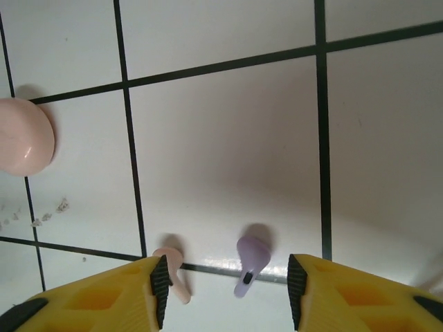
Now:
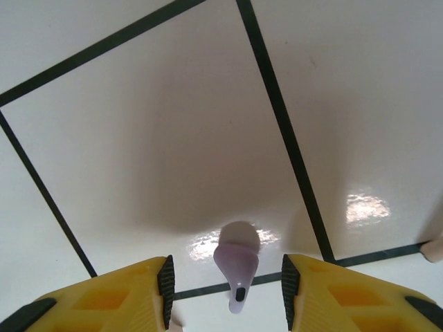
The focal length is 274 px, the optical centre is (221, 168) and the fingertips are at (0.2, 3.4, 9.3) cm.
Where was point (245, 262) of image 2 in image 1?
[259, 254]
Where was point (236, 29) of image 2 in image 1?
[310, 85]
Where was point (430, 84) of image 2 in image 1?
out of view
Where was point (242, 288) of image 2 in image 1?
[251, 273]
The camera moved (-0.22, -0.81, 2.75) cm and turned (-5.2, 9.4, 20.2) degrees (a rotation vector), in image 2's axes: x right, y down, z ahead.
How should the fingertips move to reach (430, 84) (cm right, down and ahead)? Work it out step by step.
Match in image 1: out of view, so can't triangulate
Estimated depth ≈ 7.7 cm
Right of the camera = (x - centre x) × depth / focal length = (430 - 221) × 7.7 / 274 = 5.9 cm
Down from the camera = (y - centre y) × depth / focal length = (84 - 168) × 7.7 / 274 = -2.4 cm
Offset = (right, down, depth) - fingertips = (5.9, -2.4, 7.7) - (0.2, 3.4, 9.3) = (5.7, -5.8, -1.6) cm
If I closed now, would that point be between the fingertips? no
